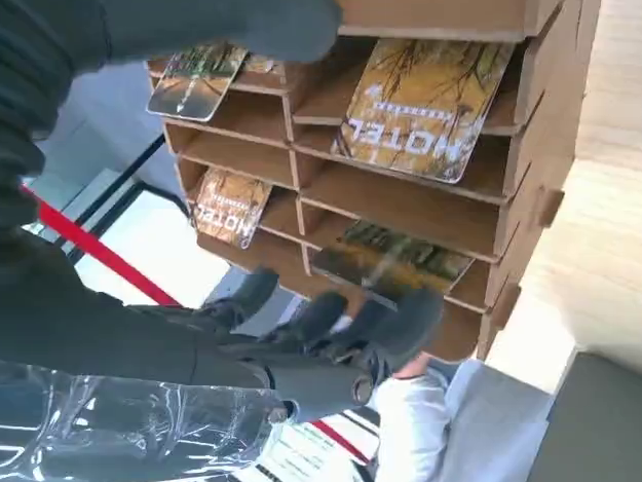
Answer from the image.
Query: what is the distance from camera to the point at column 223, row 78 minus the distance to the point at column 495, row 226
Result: ~0.033 m
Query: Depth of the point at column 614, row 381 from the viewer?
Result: ~0.352 m
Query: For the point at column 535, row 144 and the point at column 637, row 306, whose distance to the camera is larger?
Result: The point at column 637, row 306
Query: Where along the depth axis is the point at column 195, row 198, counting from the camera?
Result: ~0.268 m
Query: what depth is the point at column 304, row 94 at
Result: ~0.193 m
